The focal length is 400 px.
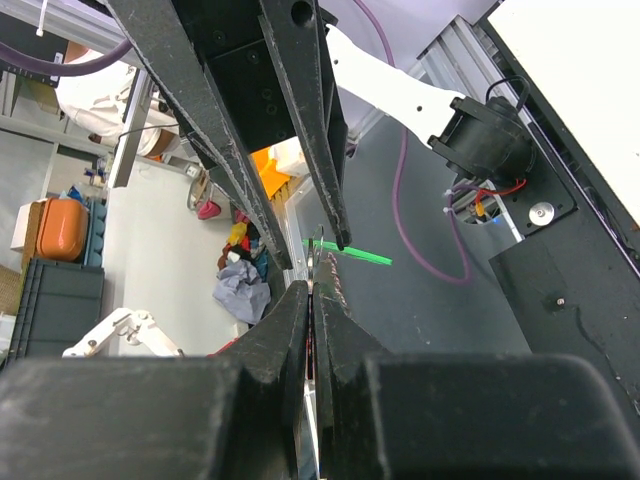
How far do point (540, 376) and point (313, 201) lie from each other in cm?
84.3

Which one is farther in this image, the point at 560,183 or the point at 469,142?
the point at 560,183

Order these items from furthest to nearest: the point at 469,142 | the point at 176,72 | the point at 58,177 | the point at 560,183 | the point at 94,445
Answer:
the point at 58,177 → the point at 560,183 → the point at 469,142 → the point at 176,72 → the point at 94,445

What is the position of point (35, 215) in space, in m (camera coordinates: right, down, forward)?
(-1.510, -0.124, 2.082)

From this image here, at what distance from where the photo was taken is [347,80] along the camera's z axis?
474 mm

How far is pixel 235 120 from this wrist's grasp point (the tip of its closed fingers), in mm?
85

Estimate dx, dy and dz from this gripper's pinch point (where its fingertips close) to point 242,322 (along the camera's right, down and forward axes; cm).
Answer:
(-46.6, 50.2, 229.6)

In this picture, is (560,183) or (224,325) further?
(224,325)

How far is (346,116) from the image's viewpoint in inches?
30.49

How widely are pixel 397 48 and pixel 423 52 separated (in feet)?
0.163

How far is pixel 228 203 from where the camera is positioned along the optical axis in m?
2.703

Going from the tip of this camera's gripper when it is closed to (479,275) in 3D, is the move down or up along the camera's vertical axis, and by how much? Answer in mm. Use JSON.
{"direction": "down", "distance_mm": 31}

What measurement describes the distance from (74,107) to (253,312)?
4.896 feet

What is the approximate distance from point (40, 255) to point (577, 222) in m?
2.299

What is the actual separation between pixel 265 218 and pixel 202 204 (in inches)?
102.57

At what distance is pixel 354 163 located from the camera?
2.569 feet

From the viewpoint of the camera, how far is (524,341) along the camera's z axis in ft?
1.526

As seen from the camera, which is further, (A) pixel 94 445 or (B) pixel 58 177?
(B) pixel 58 177

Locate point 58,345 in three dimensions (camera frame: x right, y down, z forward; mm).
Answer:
(-1166, 480, 1750)

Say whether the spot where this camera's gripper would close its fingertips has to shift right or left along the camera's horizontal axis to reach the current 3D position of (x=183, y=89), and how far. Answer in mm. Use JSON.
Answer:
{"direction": "left", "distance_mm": 43}

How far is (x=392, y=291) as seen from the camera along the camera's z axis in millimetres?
643

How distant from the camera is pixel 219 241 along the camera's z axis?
106.11 inches

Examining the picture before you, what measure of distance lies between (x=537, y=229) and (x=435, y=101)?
0.200 m

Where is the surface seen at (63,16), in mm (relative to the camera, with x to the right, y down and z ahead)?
(-326, -285, 499)

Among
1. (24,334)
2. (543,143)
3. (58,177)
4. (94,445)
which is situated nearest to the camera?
(94,445)

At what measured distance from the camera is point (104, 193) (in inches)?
99.95

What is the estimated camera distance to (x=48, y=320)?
177.6 cm
